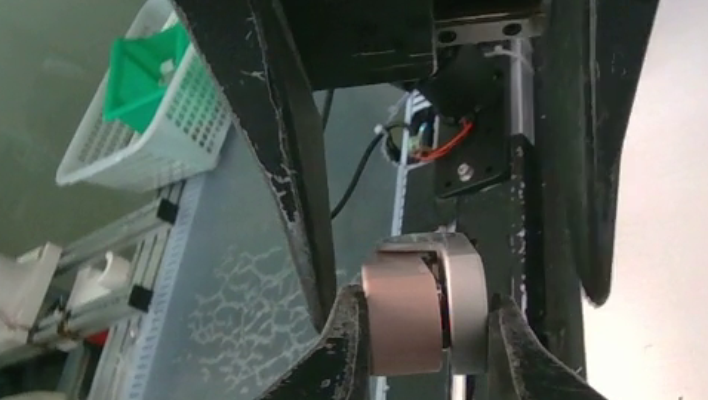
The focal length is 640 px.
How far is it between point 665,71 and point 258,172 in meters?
0.475

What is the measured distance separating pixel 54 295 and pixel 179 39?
0.417 m

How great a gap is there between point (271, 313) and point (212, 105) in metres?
0.335

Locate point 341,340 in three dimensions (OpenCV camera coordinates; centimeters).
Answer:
(-0.2, 2.4, 11.0)

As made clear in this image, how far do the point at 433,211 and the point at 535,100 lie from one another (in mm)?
131

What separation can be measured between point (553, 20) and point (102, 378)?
0.760m

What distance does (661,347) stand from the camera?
1.139ft

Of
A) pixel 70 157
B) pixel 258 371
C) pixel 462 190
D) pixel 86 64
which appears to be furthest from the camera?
pixel 86 64

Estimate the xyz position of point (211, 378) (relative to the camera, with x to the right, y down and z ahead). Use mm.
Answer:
(-137, 175, 640)

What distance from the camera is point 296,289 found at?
0.612m

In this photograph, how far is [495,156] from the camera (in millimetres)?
502

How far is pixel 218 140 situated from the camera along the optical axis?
854 mm

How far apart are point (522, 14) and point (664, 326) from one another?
25.2 centimetres

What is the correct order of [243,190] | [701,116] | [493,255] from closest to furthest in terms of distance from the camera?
[701,116] → [493,255] → [243,190]

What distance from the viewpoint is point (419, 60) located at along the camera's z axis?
0.613 ft

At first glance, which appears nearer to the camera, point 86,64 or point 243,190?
point 243,190

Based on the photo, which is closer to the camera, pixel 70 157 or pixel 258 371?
pixel 258 371

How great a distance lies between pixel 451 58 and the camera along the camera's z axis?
0.521 m

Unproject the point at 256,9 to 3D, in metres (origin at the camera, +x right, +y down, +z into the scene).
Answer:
(-0.019, -0.039, 0.138)

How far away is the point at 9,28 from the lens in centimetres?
179.7

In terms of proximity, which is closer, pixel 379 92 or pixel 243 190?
pixel 379 92

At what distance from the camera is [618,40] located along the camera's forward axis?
13.4 centimetres

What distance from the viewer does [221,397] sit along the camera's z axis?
613mm
